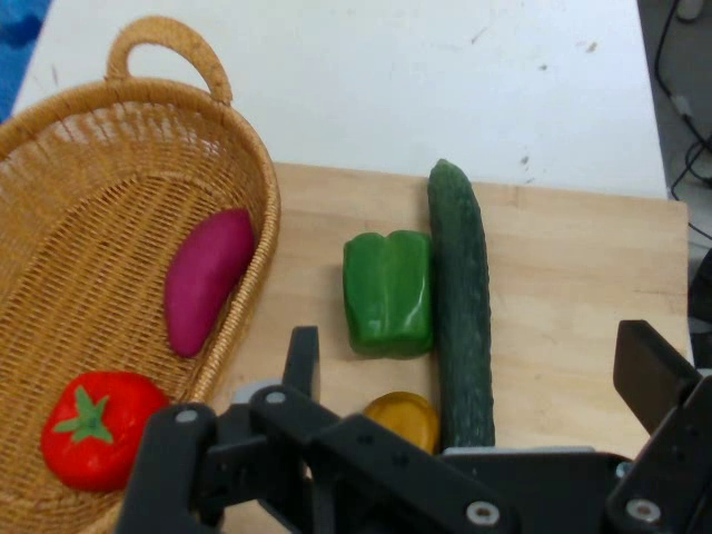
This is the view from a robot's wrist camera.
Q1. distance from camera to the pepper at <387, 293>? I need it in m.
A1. 0.443 metres.

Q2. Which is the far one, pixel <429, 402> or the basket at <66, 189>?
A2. The basket at <66, 189>.

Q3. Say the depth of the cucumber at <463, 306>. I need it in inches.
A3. 17.7 inches.

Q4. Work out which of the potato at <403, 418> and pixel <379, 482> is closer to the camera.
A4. Pixel <379, 482>.

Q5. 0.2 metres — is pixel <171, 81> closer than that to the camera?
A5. Nope.

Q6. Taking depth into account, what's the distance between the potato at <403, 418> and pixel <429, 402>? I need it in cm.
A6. 5.1 centimetres.

